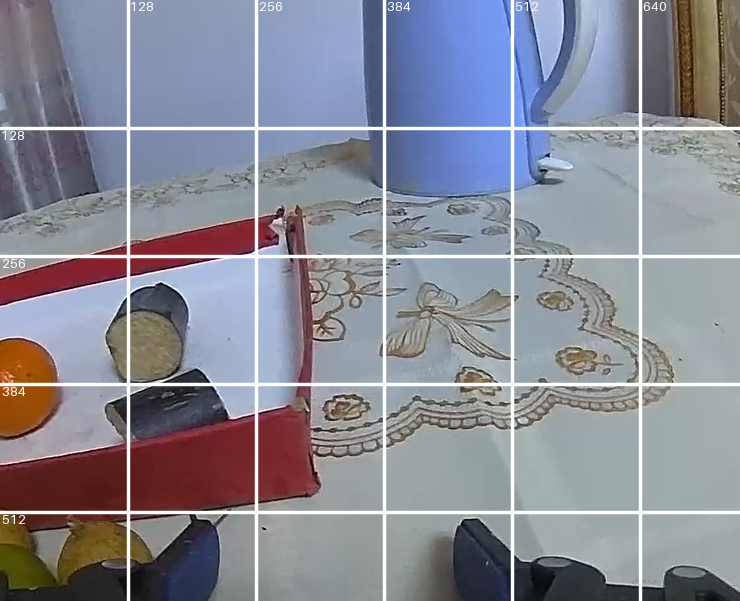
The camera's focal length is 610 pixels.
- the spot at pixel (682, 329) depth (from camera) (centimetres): 26
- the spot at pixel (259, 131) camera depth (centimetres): 118
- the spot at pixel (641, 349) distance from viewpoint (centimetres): 25
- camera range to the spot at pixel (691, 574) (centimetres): 8
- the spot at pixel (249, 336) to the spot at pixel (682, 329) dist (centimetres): 20
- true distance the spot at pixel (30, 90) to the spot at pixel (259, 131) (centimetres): 57
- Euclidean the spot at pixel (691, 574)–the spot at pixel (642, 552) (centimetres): 8
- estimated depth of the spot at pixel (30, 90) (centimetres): 120
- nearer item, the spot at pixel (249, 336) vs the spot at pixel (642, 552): spot at pixel (642, 552)
